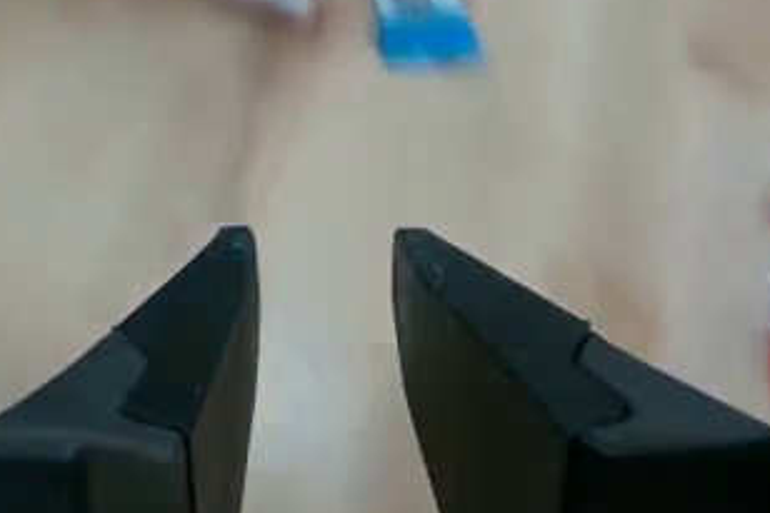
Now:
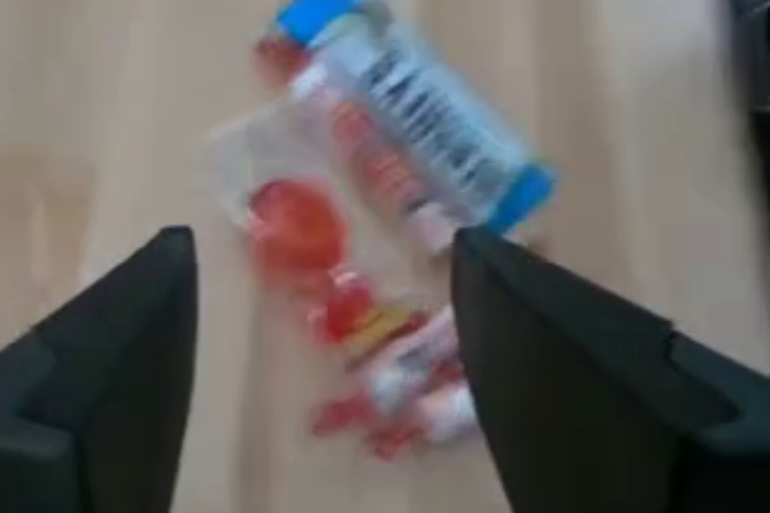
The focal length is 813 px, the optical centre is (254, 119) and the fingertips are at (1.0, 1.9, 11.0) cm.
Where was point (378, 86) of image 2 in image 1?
out of view
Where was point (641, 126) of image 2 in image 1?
out of view
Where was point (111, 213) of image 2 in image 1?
[677, 332]
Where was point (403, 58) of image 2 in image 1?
out of view
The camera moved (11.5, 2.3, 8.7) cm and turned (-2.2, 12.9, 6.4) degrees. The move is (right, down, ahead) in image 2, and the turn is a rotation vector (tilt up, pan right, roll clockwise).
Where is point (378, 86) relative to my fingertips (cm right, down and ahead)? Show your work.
In image 1: out of view, so can't triangulate
Depth ≈ 22.8 cm
Right of the camera = (x - centre x) * depth / focal length = (378 - 254) * 22.8 / 813 = 3.5 cm
Down from the camera = (y - centre y) * depth / focal length = (86 - 119) * 22.8 / 813 = -0.9 cm
From the fingertips = (right, down, depth) - fingertips = (3.5, -0.9, 22.8) - (1.0, 1.9, 11.0) = (2.5, -2.8, 11.8) cm
Between the fingers? no
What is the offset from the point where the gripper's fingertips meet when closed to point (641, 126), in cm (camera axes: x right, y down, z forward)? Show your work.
In image 1: out of view, so can't triangulate
Depth ≈ 27.8 cm
Right of the camera = (x - centre x) * depth / focal length = (641 - 254) * 27.8 / 813 = 13.2 cm
Down from the camera = (y - centre y) * depth / focal length = (126 - 119) * 27.8 / 813 = 0.2 cm
From the fingertips = (right, down, depth) - fingertips = (13.2, 0.2, 27.8) - (1.0, 1.9, 11.0) = (12.2, -1.7, 16.8) cm
Between the fingers? no
